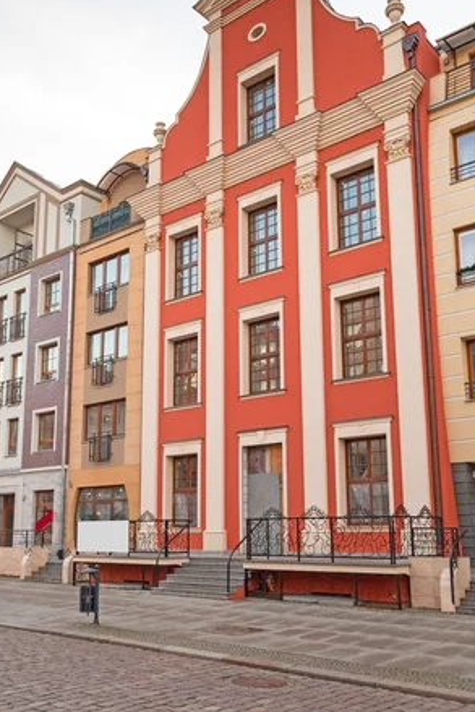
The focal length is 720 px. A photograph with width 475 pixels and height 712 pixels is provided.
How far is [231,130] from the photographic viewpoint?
23.8 meters

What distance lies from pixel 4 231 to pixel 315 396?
2052 centimetres

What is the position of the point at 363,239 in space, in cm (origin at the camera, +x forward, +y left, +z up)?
(1984, -348, 321)

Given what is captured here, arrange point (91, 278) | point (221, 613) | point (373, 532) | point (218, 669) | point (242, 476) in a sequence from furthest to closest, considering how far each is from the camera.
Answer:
1. point (91, 278)
2. point (242, 476)
3. point (373, 532)
4. point (221, 613)
5. point (218, 669)

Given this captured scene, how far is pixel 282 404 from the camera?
20.3m

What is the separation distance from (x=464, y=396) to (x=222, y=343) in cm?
772

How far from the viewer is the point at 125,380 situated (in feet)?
83.5

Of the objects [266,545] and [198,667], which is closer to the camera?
[198,667]

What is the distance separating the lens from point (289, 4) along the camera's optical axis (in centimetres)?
2291

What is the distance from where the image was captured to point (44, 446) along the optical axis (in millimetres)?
28131

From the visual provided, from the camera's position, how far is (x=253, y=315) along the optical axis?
21.6m

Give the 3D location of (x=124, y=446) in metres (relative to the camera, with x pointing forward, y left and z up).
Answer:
(24.78, 3.93, -3.15)

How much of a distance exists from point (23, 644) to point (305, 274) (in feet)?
41.6

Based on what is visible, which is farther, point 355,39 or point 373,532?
point 355,39

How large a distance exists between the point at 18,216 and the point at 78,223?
513 cm

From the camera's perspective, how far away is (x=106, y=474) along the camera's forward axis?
2503 centimetres

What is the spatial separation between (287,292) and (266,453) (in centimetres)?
469

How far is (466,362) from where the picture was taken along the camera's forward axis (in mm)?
17573

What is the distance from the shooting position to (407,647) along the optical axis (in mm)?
10434

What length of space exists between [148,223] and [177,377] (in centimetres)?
576

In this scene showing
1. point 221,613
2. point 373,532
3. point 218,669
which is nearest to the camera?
point 218,669

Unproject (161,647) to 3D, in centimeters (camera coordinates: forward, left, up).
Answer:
(1059, 113, -433)

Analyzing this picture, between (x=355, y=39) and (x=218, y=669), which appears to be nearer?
(x=218, y=669)
